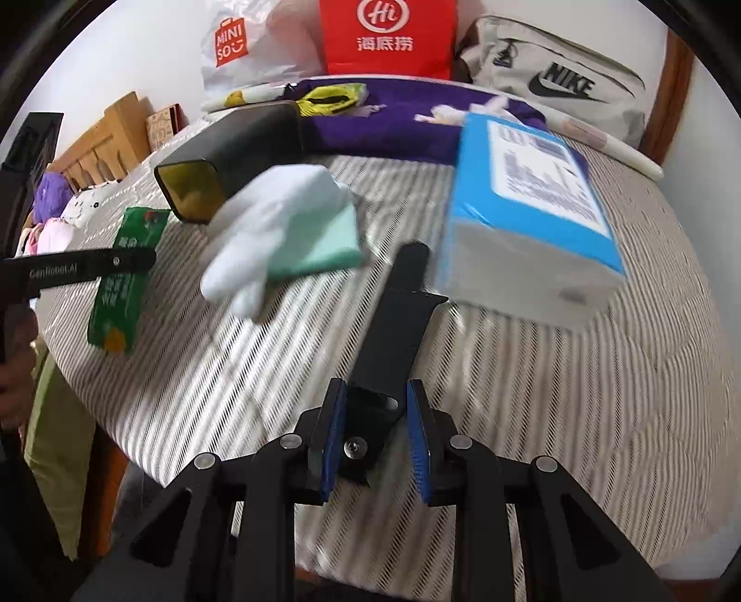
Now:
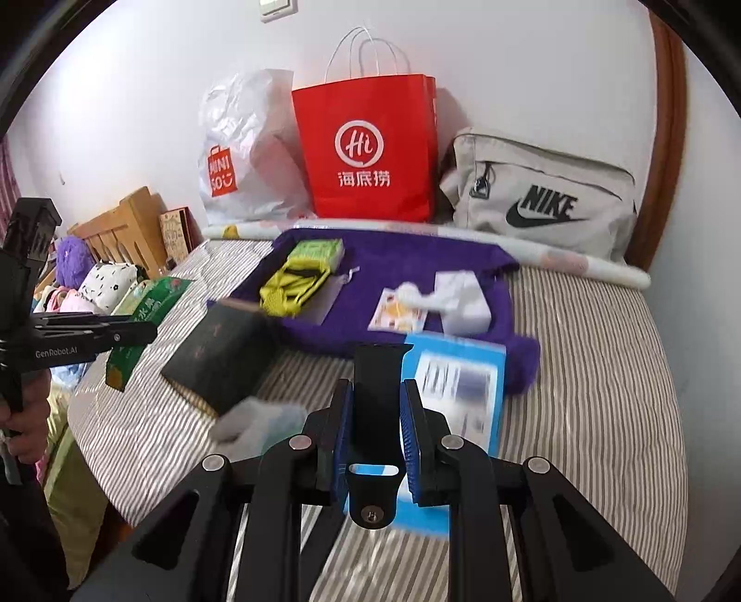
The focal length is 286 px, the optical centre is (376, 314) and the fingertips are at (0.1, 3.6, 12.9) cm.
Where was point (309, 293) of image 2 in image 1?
[340, 107]
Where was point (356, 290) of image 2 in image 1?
[387, 115]
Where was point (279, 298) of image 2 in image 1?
[309, 105]
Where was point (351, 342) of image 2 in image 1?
[392, 136]
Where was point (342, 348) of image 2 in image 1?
[381, 143]
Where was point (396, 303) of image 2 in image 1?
[436, 118]
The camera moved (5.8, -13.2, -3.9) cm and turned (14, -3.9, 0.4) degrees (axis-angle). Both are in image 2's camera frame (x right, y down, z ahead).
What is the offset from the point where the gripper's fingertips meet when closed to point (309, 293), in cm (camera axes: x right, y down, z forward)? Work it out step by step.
Same point in image 1: (340, 107)
Lens distortion: too large to triangulate
Estimated depth ≈ 33.4 cm
Right of the camera = (x - centre x) * depth / focal length = (309 - 376) * 33.4 / 286 = -7.8 cm
Down from the camera = (y - centre y) * depth / focal length = (293 - 314) * 33.4 / 286 = -2.5 cm
Offset = (right, down, depth) - fingertips = (-7.8, -2.5, 33.4) - (0.1, 3.6, 12.9) = (-7.9, -6.1, 20.5) cm
Between the fingers? no
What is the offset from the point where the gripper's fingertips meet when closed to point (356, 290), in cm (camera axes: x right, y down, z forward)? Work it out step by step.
Same point in image 1: (387, 115)
Lens distortion: too large to triangulate
Estimated depth ≈ 37.2 cm
Right of the camera = (x - centre x) * depth / focal length = (356 - 376) * 37.2 / 286 = -2.6 cm
Down from the camera = (y - centre y) * depth / focal length = (290 - 314) * 37.2 / 286 = -3.1 cm
Offset = (right, down, depth) - fingertips = (-2.6, -3.1, 37.2) - (0.1, 3.6, 12.9) = (-2.7, -6.7, 24.3) cm
Between the fingers? no
